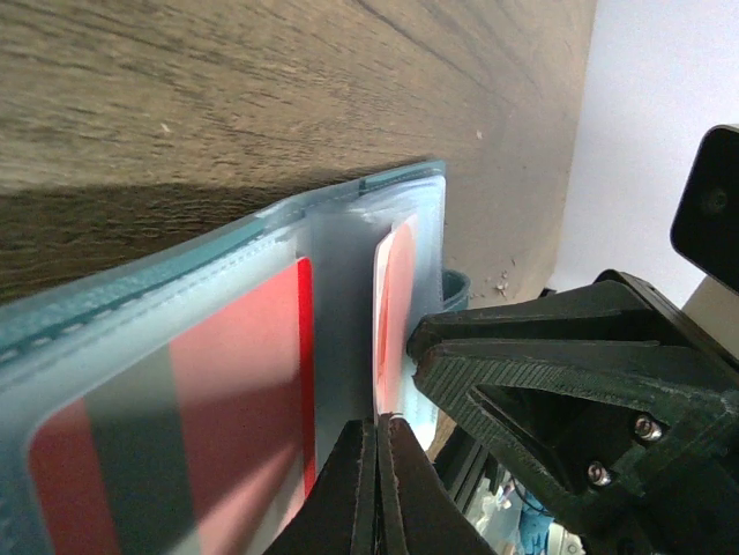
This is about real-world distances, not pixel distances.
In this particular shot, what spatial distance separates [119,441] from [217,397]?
1.8 centimetres

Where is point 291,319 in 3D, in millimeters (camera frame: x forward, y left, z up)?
(94, 17, -8)

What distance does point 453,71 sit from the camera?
159 millimetres

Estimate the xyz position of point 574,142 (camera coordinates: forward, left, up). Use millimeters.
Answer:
(599, -267, 185)

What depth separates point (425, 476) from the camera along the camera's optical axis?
0.066 m

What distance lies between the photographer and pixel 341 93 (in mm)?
100

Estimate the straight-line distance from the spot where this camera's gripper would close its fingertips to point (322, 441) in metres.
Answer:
0.026

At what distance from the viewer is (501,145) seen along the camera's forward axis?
0.242 meters

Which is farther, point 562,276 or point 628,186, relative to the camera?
point 562,276

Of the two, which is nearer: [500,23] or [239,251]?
[239,251]

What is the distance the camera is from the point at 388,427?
85mm

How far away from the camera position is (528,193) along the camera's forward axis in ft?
1.130

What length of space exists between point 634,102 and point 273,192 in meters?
0.671

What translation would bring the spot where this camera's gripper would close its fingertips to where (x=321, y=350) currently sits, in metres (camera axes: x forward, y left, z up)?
(0.012, 0.013, 0.018)

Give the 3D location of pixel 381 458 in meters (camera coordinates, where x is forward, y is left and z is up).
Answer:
(0.072, -0.001, -0.028)

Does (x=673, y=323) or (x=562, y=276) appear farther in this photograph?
(x=562, y=276)

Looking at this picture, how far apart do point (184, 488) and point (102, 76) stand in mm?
62

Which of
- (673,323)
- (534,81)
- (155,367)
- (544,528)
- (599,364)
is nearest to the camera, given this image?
(155,367)

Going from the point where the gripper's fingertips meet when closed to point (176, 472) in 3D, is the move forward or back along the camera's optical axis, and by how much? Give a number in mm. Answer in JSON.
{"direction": "back", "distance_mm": 24}

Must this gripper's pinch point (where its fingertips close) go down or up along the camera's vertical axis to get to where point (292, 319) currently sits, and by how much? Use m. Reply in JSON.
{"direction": "up", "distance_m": 0.027}

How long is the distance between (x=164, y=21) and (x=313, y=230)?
0.046 metres

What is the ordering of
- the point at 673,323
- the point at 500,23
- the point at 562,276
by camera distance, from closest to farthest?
1. the point at 673,323
2. the point at 500,23
3. the point at 562,276

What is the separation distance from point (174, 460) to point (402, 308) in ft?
0.245

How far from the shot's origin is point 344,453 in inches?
2.91

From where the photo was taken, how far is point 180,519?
0.074 meters

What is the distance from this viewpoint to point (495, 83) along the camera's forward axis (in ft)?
0.695

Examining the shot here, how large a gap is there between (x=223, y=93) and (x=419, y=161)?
0.085 metres
